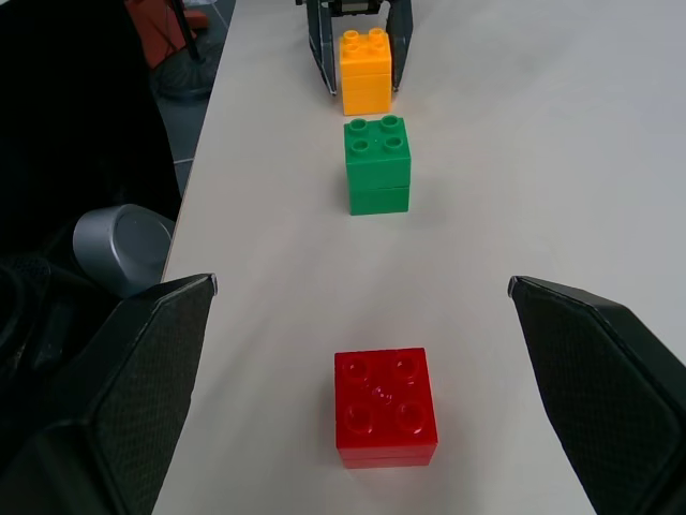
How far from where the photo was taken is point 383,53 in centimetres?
24.3

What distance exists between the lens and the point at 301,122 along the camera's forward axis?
27.0 cm

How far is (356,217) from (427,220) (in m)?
0.036

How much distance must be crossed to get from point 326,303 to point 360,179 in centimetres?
5.9

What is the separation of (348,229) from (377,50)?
0.110 meters

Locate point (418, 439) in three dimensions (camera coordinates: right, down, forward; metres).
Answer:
(0.024, 0.053, 0.123)

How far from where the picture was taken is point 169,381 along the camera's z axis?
0.244 ft

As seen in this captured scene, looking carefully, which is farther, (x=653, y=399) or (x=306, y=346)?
(x=306, y=346)

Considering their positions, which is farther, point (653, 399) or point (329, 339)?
point (329, 339)

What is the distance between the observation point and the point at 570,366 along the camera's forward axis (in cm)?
7.7

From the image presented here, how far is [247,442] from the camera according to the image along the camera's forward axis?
6.12 inches

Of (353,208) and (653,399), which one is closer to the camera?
(653,399)

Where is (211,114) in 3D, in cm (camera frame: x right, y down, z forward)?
(-8.7, -9.8, 29.0)

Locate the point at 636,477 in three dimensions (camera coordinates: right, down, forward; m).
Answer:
(0.044, 0.032, 0.061)

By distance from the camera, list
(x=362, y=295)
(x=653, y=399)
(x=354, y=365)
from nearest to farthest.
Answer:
(x=653, y=399), (x=354, y=365), (x=362, y=295)

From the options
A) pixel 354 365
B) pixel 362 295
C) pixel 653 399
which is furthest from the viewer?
pixel 362 295

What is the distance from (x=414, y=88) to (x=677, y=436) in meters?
0.260

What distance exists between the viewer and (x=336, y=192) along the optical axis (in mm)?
231

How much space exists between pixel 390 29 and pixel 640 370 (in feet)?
0.863

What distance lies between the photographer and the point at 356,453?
0.417 feet

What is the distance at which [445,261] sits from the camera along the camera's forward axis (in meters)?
0.196

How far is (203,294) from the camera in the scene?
3.74 inches

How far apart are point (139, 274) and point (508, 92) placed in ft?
1.117
